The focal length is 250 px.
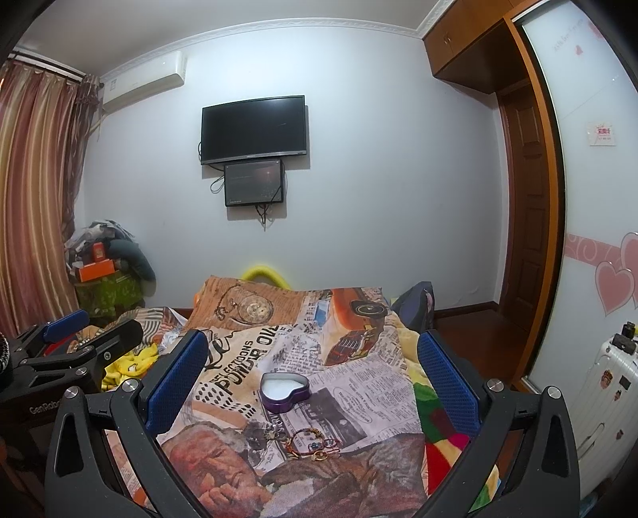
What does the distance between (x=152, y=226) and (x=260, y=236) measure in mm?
883

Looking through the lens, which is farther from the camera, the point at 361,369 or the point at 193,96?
the point at 193,96

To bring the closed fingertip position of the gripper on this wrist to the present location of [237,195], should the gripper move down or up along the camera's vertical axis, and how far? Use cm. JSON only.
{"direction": "up", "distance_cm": 48.4}

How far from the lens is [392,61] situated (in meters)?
1.375

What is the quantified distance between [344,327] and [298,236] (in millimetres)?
964

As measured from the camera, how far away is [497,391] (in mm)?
60

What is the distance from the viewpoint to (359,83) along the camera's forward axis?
56.26 inches

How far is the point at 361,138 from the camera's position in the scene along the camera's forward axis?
153.0cm

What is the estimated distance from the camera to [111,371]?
518 millimetres

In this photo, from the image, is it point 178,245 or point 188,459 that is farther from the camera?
point 178,245

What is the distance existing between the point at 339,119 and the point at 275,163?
0.559 m

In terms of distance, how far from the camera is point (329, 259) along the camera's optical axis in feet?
5.634

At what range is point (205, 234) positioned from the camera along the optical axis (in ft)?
5.394

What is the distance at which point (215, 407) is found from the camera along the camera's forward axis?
0.367 metres

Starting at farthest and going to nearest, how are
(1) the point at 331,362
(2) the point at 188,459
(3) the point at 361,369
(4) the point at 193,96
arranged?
(4) the point at 193,96
(1) the point at 331,362
(3) the point at 361,369
(2) the point at 188,459

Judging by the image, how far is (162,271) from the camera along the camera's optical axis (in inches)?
66.41

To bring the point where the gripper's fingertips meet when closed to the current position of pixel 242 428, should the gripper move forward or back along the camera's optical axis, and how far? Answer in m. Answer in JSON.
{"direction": "forward", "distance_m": 0.195}

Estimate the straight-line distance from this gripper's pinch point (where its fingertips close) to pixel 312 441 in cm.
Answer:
30.9

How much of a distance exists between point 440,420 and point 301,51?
7.113ft

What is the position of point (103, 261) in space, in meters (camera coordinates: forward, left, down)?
(1.220, 1.390, -0.017)

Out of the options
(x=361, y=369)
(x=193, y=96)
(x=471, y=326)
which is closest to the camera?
(x=361, y=369)

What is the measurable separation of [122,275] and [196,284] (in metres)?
0.606

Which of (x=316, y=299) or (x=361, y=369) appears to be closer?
(x=361, y=369)

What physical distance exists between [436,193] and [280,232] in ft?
3.880

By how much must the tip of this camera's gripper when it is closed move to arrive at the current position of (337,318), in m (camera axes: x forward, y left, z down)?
(0.749, -0.095, 0.164)

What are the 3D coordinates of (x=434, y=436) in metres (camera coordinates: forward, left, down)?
(0.294, -0.204, 0.284)

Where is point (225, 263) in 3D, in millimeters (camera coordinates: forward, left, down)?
(1698, 611, -1)
